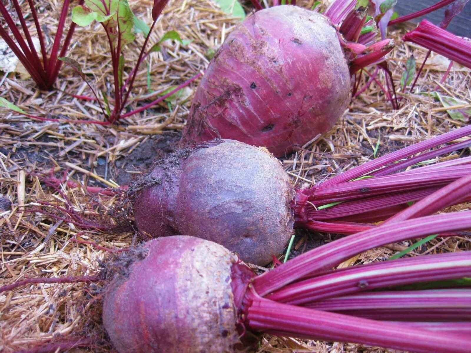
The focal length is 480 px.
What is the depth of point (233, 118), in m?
0.320
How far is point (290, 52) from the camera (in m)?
0.307
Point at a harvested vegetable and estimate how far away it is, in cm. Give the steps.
Pixel: (281, 77)
Opposite edges: (182, 137), (387, 39)
Size in pixels = √((387 − 182)² + (137 − 39)²) = 227 px
True size ≈ 15.0 cm
Distance from the camera = focal length × true size ÷ size in pixels = 480 × 15.0 ÷ 227 = 31.7 cm
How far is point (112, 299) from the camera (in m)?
0.239
